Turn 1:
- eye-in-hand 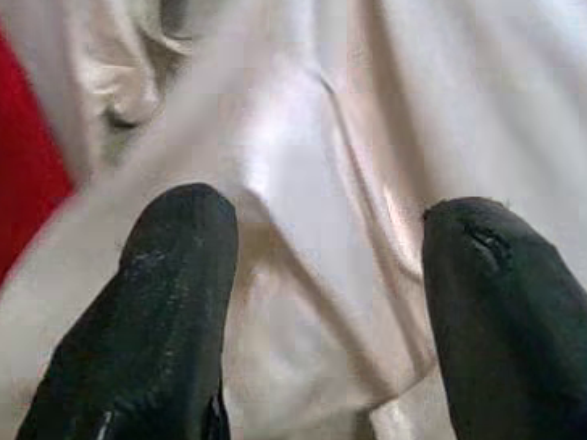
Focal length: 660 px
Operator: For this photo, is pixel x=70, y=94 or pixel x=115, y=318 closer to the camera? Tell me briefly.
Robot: Pixel x=115, y=318 is closer.
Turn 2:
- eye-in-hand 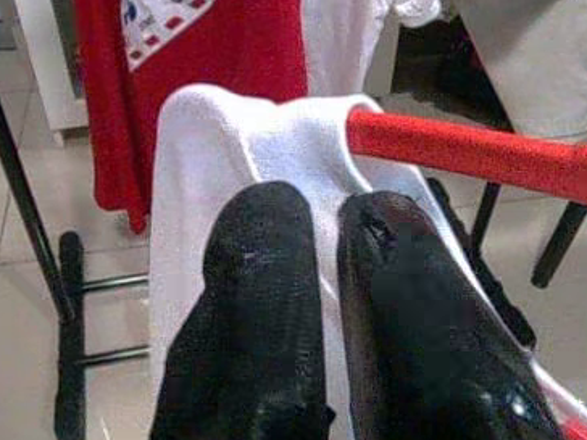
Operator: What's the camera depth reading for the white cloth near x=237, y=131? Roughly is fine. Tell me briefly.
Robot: It's 12cm away.
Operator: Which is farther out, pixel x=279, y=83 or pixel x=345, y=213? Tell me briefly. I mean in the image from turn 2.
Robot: My answer is pixel x=279, y=83.
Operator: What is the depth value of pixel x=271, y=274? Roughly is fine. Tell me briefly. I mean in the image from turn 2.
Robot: Maybe 7cm.
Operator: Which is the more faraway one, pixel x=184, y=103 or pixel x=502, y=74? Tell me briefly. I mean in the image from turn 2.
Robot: pixel x=502, y=74
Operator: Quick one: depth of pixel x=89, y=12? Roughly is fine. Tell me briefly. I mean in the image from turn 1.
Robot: About 58cm.
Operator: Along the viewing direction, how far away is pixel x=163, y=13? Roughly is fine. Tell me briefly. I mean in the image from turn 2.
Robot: Maybe 64cm.
